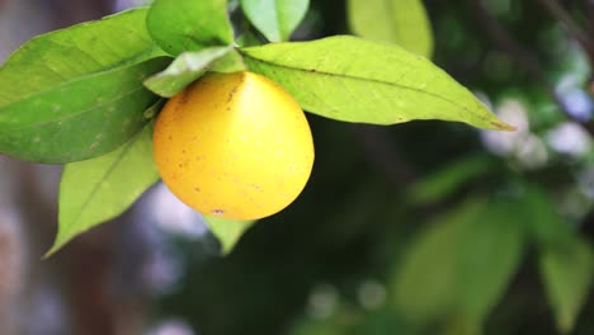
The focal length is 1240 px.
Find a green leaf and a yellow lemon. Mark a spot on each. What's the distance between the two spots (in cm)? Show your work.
Green leaf: pixel (368, 81), depth ≈ 47.5 cm
Yellow lemon: pixel (234, 146), depth ≈ 45.2 cm
Offset across the image ≈ 5.6 cm
Depth offset = 47.5 − 45.2 = 2.3 cm
Distance = √(offset across the image² + depth offset²) = √(5.6² + 2.3²) = 6.1 cm
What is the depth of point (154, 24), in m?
0.46
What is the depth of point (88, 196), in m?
0.53
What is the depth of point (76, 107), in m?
0.46
